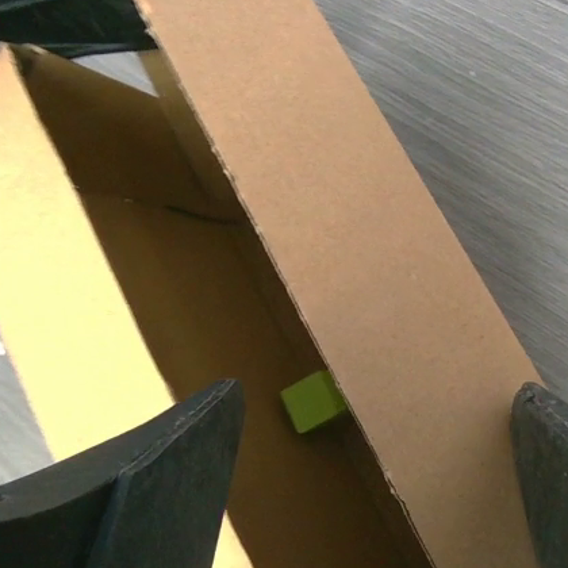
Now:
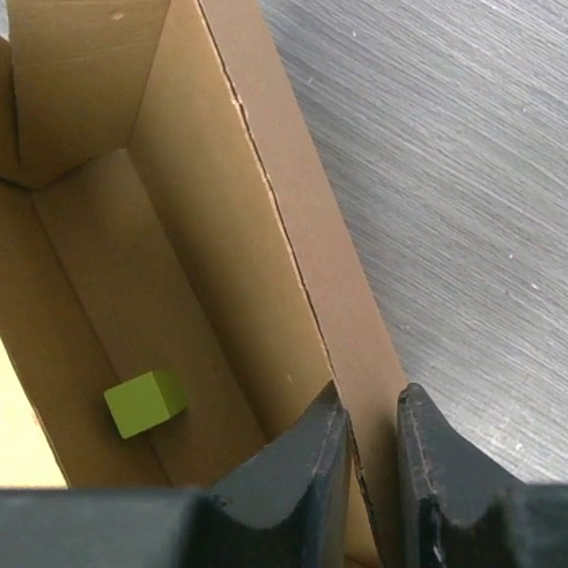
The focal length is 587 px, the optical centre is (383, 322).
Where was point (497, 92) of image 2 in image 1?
out of view
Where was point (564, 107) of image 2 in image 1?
out of view
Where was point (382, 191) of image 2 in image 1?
[494, 224]
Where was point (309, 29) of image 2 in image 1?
[429, 72]
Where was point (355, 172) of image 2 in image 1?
[468, 206]
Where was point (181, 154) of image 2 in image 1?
hidden
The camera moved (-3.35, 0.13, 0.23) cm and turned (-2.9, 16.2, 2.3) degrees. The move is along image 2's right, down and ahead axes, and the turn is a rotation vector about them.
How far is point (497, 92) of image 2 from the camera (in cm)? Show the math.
In image 1: out of view, so can't triangulate
Estimated depth ≈ 32.9 cm
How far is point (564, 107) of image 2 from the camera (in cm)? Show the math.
In image 1: out of view, so can't triangulate
Estimated depth ≈ 32.9 cm
